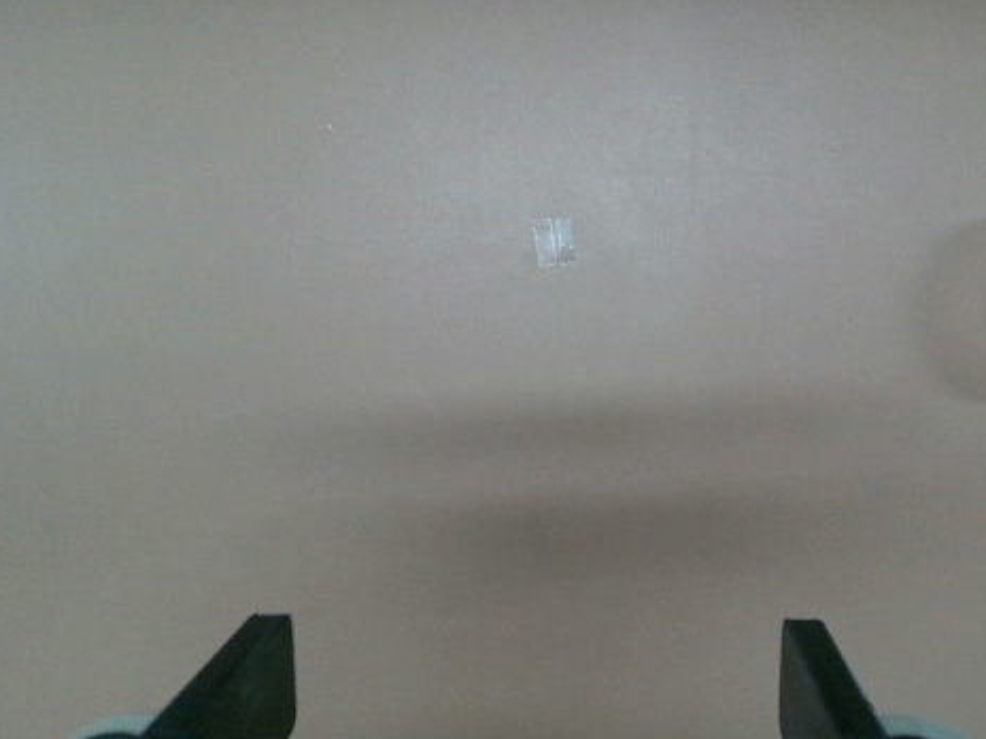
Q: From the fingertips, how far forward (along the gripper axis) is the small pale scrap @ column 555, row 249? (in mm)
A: 373
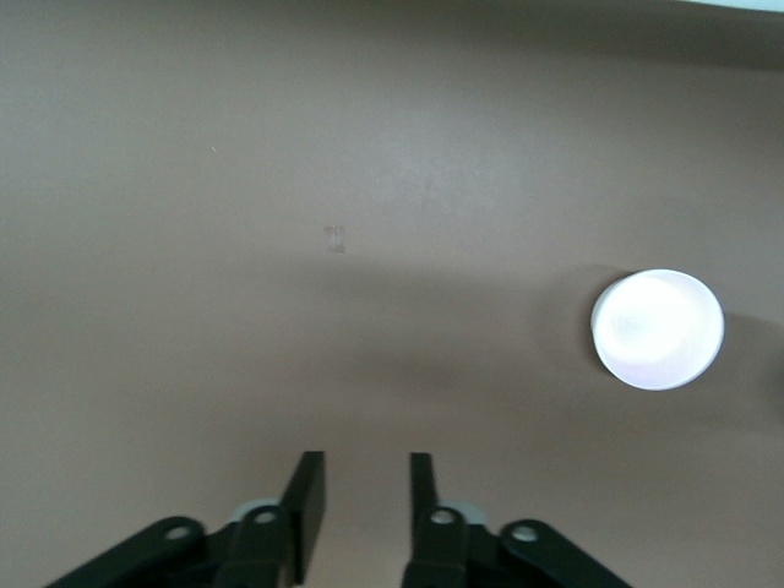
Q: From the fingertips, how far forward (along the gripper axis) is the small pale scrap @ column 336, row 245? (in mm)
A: 359
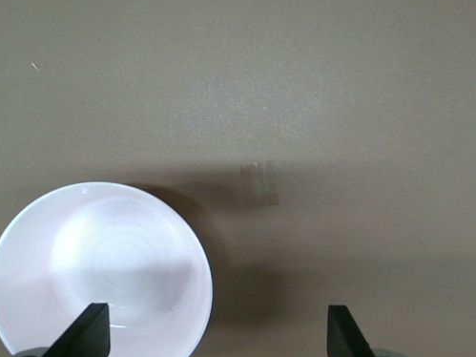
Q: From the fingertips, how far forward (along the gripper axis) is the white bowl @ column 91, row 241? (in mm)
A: 72
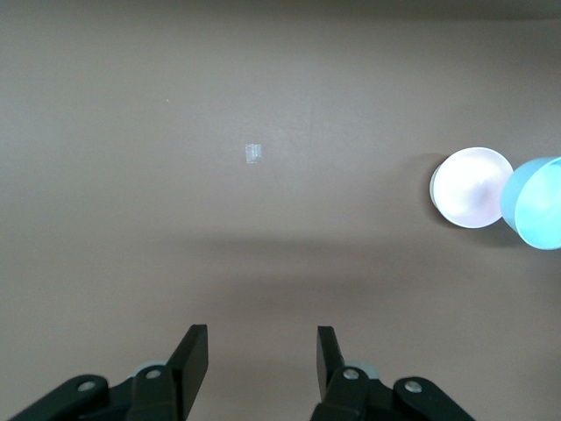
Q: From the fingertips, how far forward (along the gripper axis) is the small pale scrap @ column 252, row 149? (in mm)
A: 395
